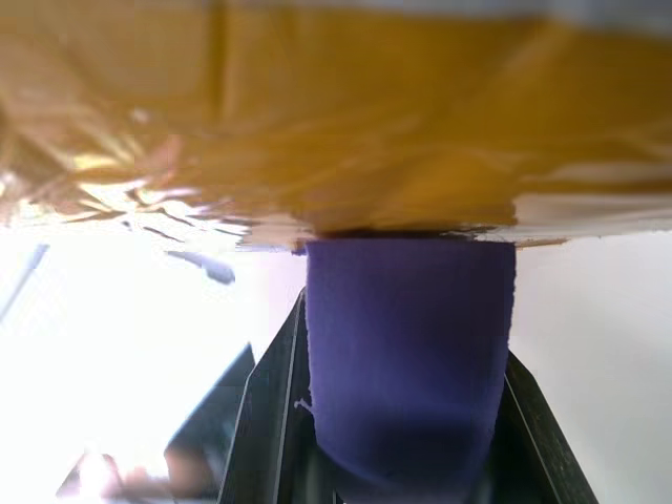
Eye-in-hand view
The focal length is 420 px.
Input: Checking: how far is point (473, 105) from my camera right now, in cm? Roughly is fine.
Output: Approximately 4 cm.
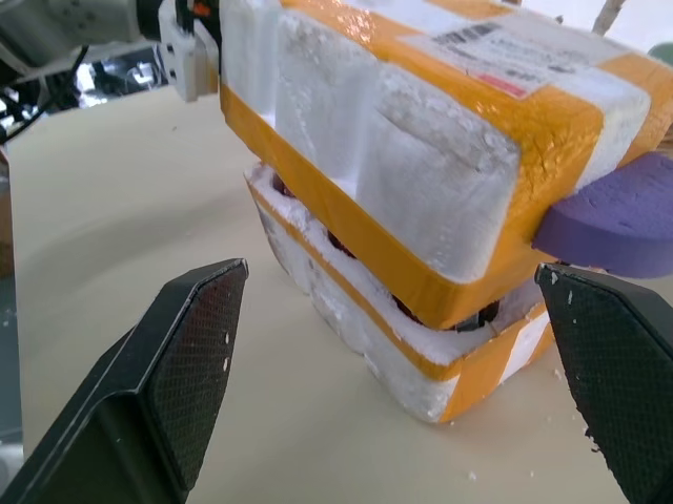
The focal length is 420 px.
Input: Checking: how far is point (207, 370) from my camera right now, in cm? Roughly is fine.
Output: Approximately 8 cm.
